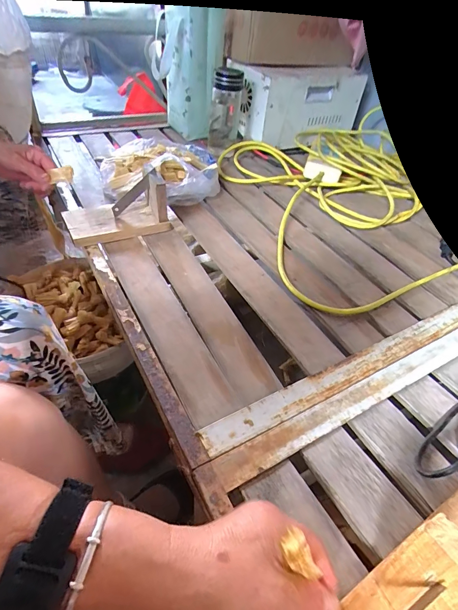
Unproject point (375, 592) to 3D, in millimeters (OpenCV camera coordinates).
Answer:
(107, 210, 253)

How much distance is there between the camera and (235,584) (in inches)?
7.94

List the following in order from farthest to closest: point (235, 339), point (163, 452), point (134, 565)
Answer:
point (163, 452) → point (235, 339) → point (134, 565)

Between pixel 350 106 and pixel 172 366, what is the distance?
0.870 metres

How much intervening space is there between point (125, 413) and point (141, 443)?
0.074 m

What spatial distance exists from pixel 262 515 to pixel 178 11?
0.919m

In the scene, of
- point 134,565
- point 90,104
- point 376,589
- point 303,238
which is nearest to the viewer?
point 134,565

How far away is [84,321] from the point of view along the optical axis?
55.3 centimetres

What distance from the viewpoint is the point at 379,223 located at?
657 millimetres

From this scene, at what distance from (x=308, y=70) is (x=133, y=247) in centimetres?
61.8

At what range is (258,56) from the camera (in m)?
0.801

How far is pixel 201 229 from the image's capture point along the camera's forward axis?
24.95 inches

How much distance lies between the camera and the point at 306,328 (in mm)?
483

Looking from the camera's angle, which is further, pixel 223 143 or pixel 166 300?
pixel 223 143

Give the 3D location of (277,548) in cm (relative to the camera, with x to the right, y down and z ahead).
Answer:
(3.1, 16.0, 22.6)

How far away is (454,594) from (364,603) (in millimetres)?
84

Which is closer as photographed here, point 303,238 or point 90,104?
point 303,238

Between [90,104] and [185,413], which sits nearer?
[185,413]

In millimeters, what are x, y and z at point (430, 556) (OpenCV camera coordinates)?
(117, 146, 201)

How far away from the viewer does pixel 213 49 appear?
0.823 meters

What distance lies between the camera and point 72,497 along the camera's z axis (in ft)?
0.732

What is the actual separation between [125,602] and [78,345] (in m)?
0.394

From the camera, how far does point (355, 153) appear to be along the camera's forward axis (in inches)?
34.70
